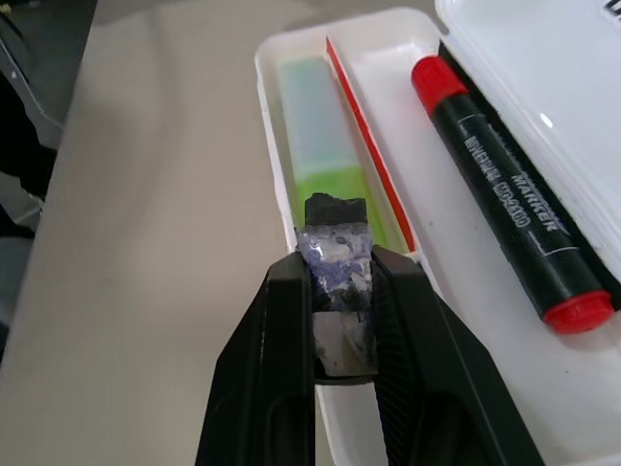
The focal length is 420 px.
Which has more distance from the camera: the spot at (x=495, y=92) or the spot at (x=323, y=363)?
spot at (x=495, y=92)
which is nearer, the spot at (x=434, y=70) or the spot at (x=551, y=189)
spot at (x=551, y=189)
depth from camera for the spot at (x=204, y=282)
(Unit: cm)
15.9
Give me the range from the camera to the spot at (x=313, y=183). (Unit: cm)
14.6
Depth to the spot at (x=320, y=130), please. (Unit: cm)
16.0
